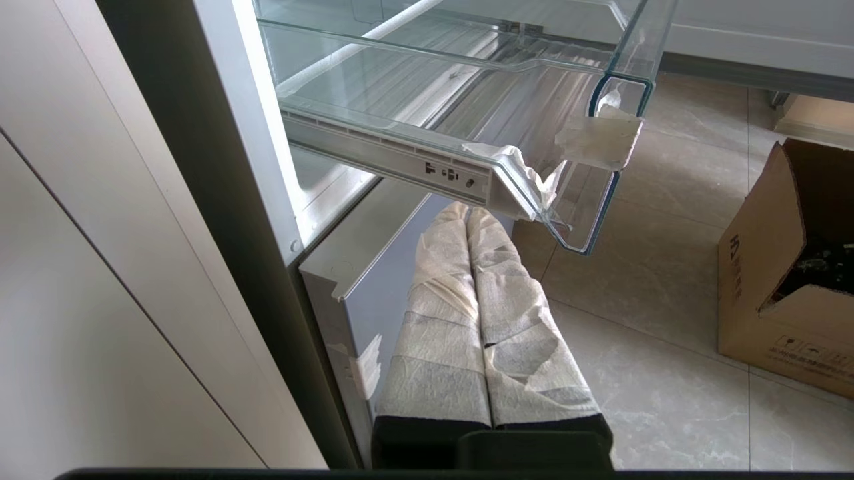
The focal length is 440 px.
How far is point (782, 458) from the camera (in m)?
1.04
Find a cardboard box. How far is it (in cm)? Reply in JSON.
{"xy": [787, 335], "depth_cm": 105.8}
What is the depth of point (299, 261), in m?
0.39
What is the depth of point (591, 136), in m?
0.27
